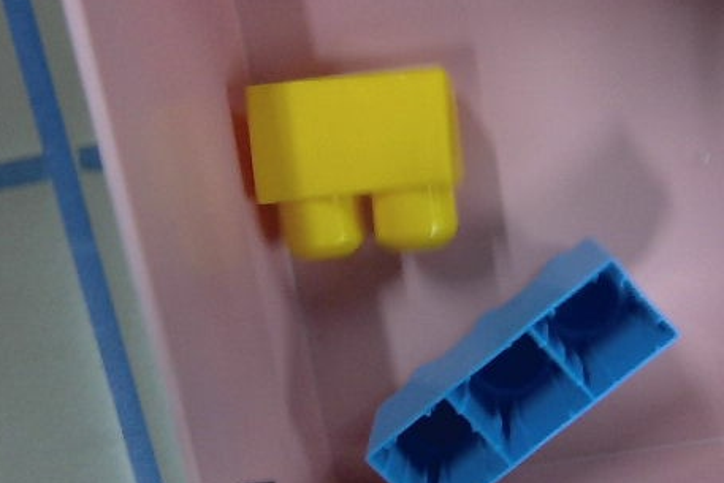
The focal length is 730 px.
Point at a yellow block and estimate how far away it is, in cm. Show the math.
Position in the image: (338, 140)
Endpoints: (253, 174), (460, 155)
Apparent span = sqrt((460 - 253)^2 + (174 - 155)^2) = 208 px
Real span: about 7.1 cm
Distance = focal length * real span / apparent span = 730 * 7.1 / 208 = 24.9 cm
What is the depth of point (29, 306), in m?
0.29
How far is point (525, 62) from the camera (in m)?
0.28
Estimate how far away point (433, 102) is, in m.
0.25
